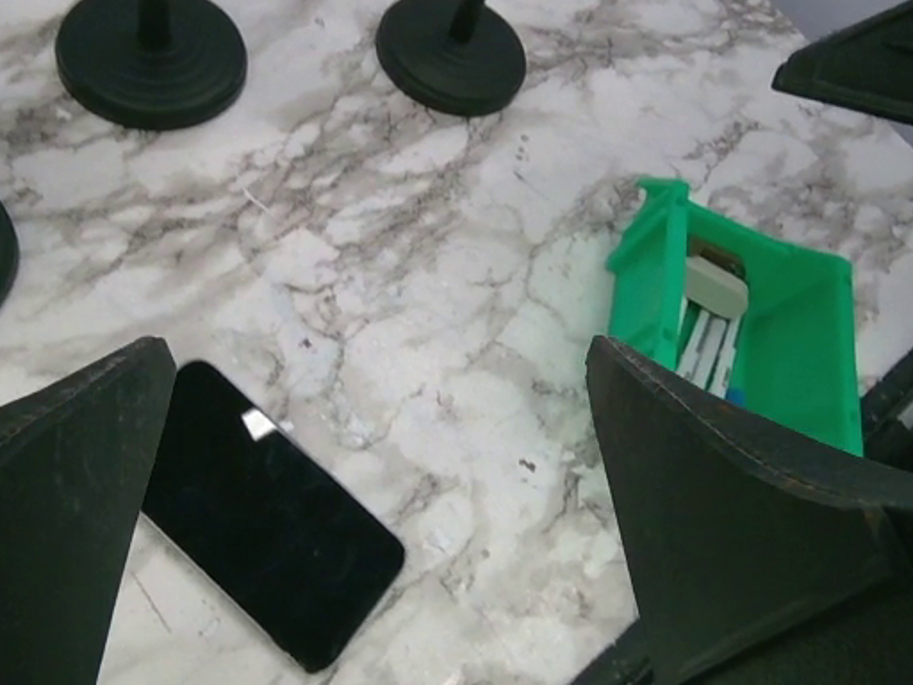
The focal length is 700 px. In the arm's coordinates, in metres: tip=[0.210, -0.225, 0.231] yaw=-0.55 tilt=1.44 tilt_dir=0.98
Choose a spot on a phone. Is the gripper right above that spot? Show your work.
Phone: pixel (300, 555)
Where the gripper would land: (271, 539)
Offset right in the picture ≈ 0.014 m
Offset up in the picture ≈ -0.006 m
Picture right, in the arm's axes = (cos(yaw), sin(yaw)) = (cos(-0.55), sin(-0.55)) = (0.853, -0.523)
Picture up, in the arm's axes = (-sin(yaw), cos(yaw)) = (0.523, 0.853)
Move = offset right · picture right + offset up · picture up = 0.014 · (0.853, -0.523) + (-0.006) · (0.523, 0.853) = (0.009, -0.012) m
Target = tip + move = (0.210, -0.225) + (0.009, -0.012) = (0.219, -0.237) m
Length of the move = √(0.009² + (-0.012)²) = 0.015 m
Lined up (within 0.02 m)? 0.015 < 0.02, so yes
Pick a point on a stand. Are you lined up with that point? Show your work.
Stand: pixel (148, 56)
Where the gripper would land: (271, 539)
Offset right in the picture ≈ -0.103 m
Offset up in the picture ≈ 0.265 m
Picture right, in the arm's axes = (cos(yaw), sin(yaw)) = (cos(-0.55), sin(-0.55)) = (0.853, -0.523)
Picture up, in the arm's axes = (-sin(yaw), cos(yaw)) = (0.523, 0.853)
Move = offset right · picture right + offset up · picture up = -0.103 · (0.853, -0.523) + 0.265 · (0.523, 0.853) = (0.051, 0.280) m
Target = tip + move = (0.210, -0.225) + (0.051, 0.280) = (0.261, 0.055) m
Length of the move = √(0.051² + 0.280²) = 0.285 m
Lined up (within 0.02 m)? 0.285 ≥ 0.02, so no
